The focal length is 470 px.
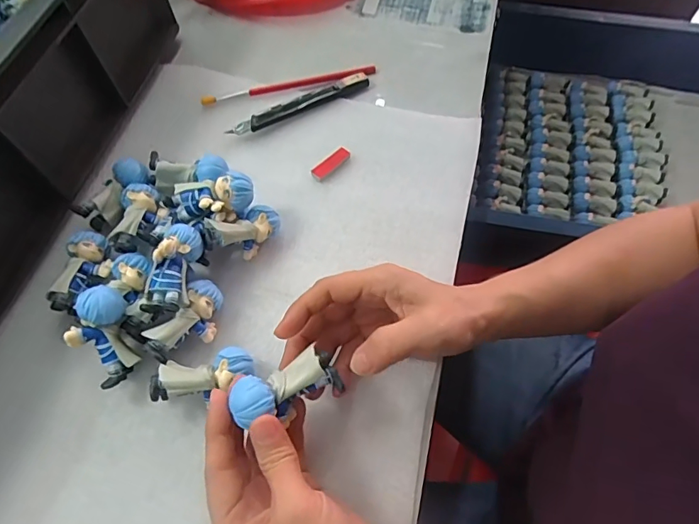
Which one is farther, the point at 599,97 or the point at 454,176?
the point at 599,97

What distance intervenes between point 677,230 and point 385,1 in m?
0.37

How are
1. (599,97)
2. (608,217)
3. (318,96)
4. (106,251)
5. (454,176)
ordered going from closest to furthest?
(106,251) < (454,176) < (318,96) < (608,217) < (599,97)

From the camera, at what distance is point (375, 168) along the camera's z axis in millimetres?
407

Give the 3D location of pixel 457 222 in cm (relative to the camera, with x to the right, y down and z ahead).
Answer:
(8.5, -3.2, 37.3)

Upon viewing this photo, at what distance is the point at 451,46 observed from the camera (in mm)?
484

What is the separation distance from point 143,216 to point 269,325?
0.422 ft

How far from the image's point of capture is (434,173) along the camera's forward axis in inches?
15.83

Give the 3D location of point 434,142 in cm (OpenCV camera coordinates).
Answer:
(7.5, -10.6, 41.9)

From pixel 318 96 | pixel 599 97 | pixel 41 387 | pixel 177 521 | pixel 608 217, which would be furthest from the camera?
pixel 599 97

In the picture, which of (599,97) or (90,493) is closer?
(90,493)

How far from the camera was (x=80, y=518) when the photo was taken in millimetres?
284

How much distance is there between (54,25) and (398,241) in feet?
0.98

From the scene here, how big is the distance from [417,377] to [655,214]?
0.714ft

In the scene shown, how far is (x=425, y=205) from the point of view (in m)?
0.39

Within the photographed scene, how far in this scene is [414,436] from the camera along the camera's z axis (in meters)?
0.31

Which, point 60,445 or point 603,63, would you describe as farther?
point 603,63

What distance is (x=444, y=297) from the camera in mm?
285

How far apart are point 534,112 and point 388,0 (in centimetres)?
36.6

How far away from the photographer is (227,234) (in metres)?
0.33

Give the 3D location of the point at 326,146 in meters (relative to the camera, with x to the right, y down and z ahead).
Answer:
(-0.020, -0.101, 0.413)

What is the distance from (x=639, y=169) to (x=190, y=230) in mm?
674

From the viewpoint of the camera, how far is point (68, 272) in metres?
0.33
